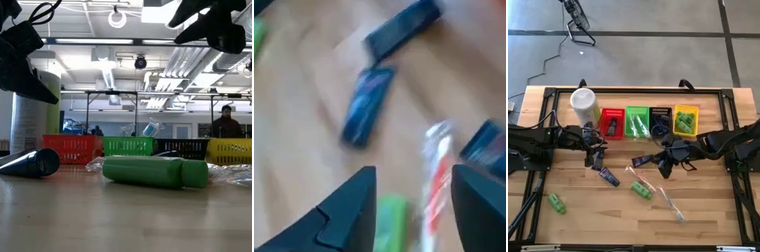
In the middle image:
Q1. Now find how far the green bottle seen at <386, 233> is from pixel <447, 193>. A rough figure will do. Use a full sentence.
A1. The estimated distance from the green bottle seen at <386, 233> to pixel <447, 193> is 0.06 meters.

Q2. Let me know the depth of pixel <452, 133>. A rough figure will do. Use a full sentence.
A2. The depth at pixel <452, 133> is 0.32 meters.

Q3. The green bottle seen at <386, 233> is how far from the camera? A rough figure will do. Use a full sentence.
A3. Seen from the camera, the green bottle seen at <386, 233> lies at a depth of 0.29 meters.

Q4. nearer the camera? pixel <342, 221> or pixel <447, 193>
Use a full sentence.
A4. In this photo, of pixel <342, 221> and pixel <447, 193>, the one closer to the camera is pixel <342, 221>.

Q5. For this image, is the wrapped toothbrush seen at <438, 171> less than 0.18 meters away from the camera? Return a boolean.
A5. False

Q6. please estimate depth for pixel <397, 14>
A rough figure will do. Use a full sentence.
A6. Pixel <397, 14> has a depth from the camera of 0.38 meters.

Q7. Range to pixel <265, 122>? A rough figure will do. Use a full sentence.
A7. The distance from the camera to pixel <265, 122> is 0.44 meters.

